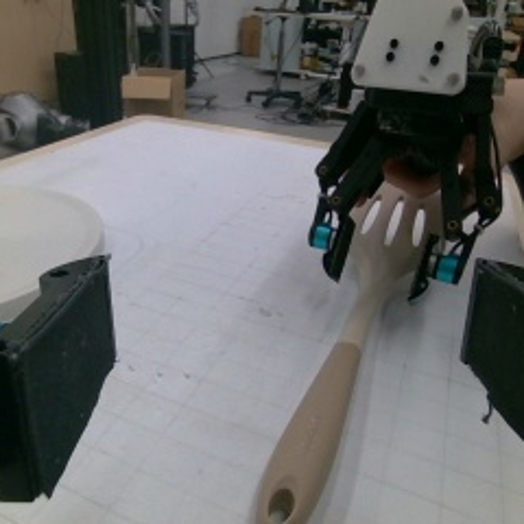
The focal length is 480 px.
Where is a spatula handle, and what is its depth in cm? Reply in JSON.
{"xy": [302, 461], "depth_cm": 18.6}
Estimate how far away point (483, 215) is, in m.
0.26
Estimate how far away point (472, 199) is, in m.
0.27
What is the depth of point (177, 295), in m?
0.31
